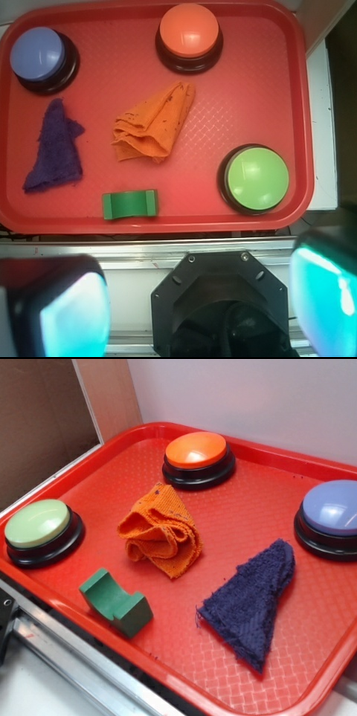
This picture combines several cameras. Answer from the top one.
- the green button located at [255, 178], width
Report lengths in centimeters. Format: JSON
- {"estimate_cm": 7.2}
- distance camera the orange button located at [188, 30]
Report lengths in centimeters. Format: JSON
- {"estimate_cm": 28.2}
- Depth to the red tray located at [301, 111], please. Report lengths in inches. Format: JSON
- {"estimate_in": 12.0}
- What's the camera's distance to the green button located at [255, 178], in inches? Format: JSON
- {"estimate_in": 10.7}
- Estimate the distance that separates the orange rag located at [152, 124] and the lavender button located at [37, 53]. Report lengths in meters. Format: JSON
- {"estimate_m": 0.184}
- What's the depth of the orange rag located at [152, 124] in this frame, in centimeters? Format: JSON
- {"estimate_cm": 26.2}
